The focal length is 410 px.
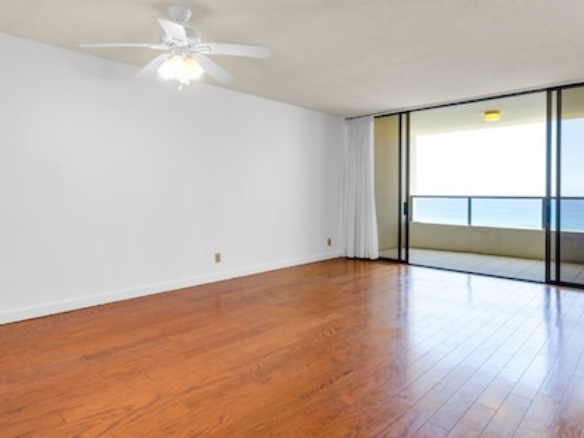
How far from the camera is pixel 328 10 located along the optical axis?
2805 mm

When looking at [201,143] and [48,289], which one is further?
[201,143]

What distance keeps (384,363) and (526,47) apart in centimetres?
289

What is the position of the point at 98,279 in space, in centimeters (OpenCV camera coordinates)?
(-186, 58, 389)

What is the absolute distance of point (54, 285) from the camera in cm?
360

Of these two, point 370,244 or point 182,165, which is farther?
point 370,244

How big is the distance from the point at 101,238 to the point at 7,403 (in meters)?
1.96

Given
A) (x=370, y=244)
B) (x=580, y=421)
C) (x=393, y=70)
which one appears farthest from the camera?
(x=370, y=244)

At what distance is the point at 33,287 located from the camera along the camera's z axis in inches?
137

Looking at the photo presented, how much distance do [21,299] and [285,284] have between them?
2655 mm

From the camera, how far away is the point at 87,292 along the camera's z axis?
12.5 feet

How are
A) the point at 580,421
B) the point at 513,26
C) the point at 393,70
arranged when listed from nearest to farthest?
the point at 580,421
the point at 513,26
the point at 393,70

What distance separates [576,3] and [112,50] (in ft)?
11.9

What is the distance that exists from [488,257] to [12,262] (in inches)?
268

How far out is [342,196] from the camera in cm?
687

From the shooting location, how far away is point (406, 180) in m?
6.38

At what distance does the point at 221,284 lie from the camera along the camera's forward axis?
4828mm

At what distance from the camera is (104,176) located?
153 inches

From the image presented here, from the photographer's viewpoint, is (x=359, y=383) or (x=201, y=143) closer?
(x=359, y=383)

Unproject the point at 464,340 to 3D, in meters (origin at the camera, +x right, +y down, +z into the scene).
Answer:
(1.24, 0.88, 3.11)

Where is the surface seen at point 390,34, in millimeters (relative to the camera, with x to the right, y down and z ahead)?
(778, -1472, 3242)

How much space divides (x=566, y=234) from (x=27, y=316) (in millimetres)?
7131

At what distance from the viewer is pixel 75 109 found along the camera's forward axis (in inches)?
144
